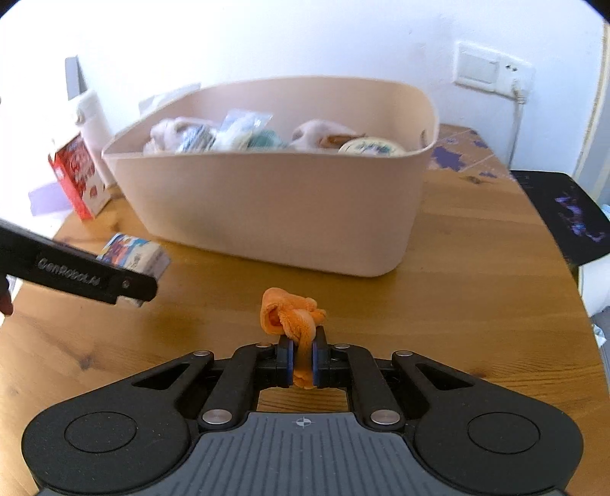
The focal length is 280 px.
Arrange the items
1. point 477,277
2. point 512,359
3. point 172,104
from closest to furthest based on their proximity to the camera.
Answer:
point 512,359
point 477,277
point 172,104

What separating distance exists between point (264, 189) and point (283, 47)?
1.285 feet

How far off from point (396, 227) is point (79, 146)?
16.88 inches

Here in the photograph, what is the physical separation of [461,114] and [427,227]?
14.12 inches

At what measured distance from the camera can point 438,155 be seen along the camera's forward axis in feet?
1.215

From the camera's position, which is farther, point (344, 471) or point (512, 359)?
point (512, 359)

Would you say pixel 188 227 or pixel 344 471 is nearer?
pixel 344 471

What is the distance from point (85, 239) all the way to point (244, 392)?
1.272 ft

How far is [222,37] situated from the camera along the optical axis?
375 millimetres

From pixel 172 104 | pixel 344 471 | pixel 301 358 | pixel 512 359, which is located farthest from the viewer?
pixel 172 104

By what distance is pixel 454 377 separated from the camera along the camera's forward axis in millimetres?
69

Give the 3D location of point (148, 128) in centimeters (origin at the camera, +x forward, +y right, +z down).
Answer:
(27.0, -17.6, -15.8)

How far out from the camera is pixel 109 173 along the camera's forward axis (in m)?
0.392

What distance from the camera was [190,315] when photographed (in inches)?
8.58

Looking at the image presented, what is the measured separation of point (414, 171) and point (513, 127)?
1.684 feet

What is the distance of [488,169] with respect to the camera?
342 mm

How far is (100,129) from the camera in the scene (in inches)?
13.51

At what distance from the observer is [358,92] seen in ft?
0.902

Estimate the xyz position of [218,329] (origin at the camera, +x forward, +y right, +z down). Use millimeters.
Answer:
(207, -62, 49)

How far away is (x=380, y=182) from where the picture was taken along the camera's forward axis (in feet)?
0.492

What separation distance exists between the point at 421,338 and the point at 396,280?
5.5 centimetres

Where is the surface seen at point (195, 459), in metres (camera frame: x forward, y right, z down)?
(0.042, -0.020, 0.037)

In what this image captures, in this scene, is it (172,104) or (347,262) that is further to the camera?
(172,104)
